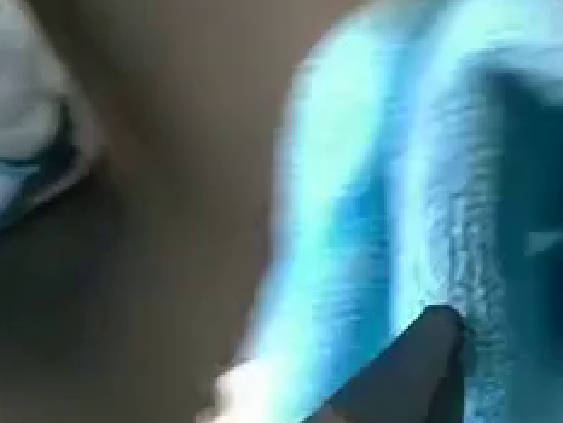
Looking at this photo, what's the depth of the spot at pixel <233, 119>? Answer in a sentence.
I'd estimate 41.1 centimeters.
Kindly provide the distance between the spot at pixel <414, 303> and the spot at pixel <363, 90>. Tell me briefly.
Around 3.5 centimeters, point to point.
Range to the spot at pixel <363, 90>? Answer in a sentence.
The spot at pixel <363, 90> sits about 12.0 centimeters away.
How far off is the spot at pixel <395, 378> from whoever took this picture? Answer in a sentence.
It's 8.0 centimeters away.
